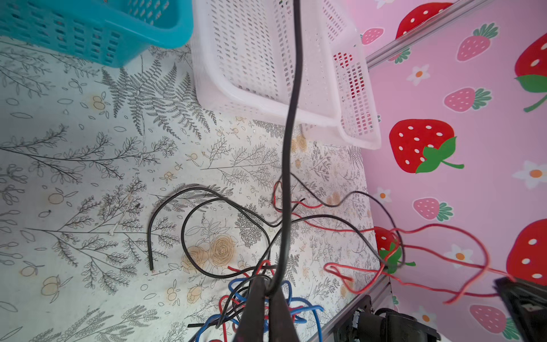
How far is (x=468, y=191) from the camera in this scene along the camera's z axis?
0.548m

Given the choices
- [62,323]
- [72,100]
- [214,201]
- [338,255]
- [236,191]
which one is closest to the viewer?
[62,323]

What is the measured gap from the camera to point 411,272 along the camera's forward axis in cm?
63.9

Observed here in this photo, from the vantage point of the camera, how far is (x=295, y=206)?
38.7 cm

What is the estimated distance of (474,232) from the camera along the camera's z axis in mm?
537

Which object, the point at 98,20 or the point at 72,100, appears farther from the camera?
the point at 72,100

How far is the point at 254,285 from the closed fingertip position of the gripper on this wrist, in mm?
12

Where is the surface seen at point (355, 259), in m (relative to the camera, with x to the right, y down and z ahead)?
(0.252, 0.210, 0.533)

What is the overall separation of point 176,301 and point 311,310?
264 mm

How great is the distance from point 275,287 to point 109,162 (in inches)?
8.26

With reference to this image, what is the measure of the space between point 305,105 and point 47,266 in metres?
0.397

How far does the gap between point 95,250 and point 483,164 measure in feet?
2.771

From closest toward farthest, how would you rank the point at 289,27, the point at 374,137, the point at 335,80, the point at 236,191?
the point at 236,191, the point at 335,80, the point at 289,27, the point at 374,137

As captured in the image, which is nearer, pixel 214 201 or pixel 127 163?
pixel 127 163

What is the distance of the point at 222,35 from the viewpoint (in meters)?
0.322

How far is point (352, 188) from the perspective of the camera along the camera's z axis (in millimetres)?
598

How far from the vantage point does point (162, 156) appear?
0.233 metres

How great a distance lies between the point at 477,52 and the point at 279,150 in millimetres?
663

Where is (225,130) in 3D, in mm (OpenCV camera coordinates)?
(-64, -71, 302)

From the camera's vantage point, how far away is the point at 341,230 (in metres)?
0.506

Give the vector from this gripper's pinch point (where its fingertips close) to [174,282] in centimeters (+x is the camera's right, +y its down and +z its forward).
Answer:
(-10.3, 5.9, 12.6)

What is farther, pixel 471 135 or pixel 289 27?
pixel 471 135

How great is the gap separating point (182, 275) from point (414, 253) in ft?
2.399

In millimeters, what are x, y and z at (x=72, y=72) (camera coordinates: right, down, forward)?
(-190, -99, 189)

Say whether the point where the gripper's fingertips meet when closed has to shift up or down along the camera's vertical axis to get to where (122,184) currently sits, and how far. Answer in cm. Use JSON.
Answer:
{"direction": "up", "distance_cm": 4.6}

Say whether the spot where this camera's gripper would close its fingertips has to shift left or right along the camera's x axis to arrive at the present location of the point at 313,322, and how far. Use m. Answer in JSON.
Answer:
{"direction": "right", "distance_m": 0.094}

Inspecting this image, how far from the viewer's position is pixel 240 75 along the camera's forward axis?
0.332 m
